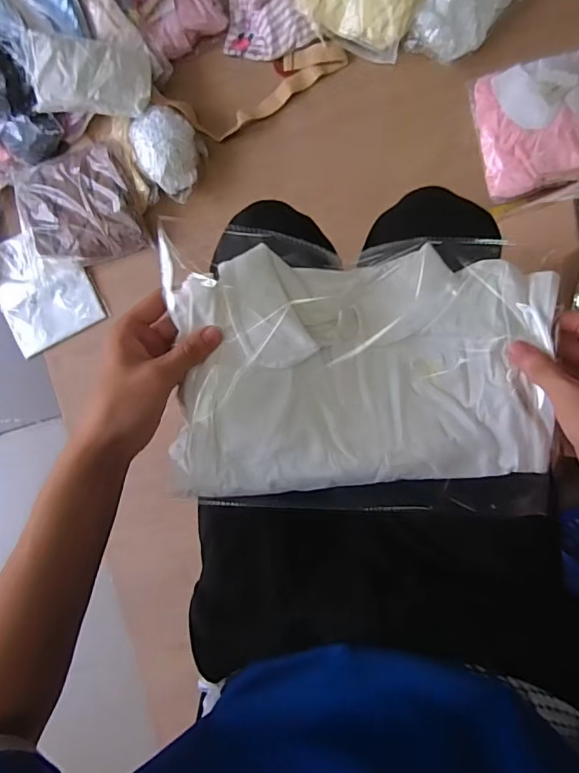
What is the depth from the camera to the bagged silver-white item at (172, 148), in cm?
102.2
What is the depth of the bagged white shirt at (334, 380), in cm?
38.5
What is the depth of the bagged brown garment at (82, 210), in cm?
104.7
